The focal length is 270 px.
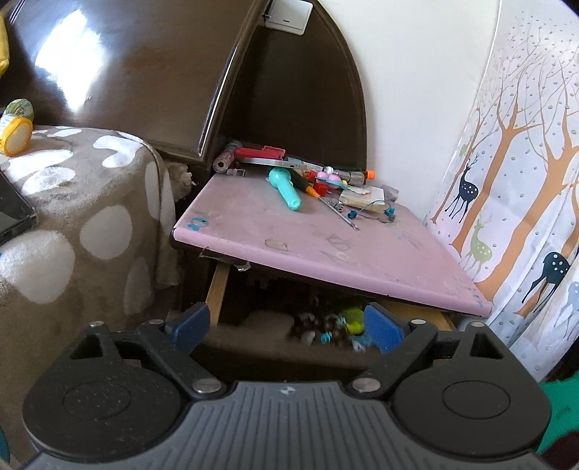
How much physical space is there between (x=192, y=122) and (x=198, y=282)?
249 millimetres

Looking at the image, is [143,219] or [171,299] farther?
[171,299]

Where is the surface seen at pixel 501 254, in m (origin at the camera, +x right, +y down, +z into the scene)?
(0.364, 0.022, 0.353)

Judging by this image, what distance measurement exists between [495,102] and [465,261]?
34.0 cm

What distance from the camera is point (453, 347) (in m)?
0.079

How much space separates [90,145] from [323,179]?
0.414 meters

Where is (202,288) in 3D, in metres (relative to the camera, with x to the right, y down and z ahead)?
(-0.100, 0.055, 0.305)

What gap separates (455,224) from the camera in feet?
1.578

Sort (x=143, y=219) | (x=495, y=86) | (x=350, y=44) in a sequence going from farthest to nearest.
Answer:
(x=350, y=44), (x=495, y=86), (x=143, y=219)

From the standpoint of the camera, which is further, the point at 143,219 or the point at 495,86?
the point at 495,86

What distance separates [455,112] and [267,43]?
0.487 meters

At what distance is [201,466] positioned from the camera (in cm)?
3.4

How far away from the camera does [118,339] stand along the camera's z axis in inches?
3.06

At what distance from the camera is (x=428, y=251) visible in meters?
0.441

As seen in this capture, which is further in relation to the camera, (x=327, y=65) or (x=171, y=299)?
(x=327, y=65)

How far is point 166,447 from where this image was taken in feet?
0.120

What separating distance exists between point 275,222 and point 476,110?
0.573 metres

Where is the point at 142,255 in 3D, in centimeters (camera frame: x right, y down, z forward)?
(-17.8, 1.8, 29.9)

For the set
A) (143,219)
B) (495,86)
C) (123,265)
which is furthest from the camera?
(495,86)

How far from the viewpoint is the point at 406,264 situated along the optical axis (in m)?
0.361

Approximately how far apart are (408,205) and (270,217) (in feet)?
1.613

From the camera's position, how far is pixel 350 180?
0.559 metres

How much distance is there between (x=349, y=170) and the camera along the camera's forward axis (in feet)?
1.898
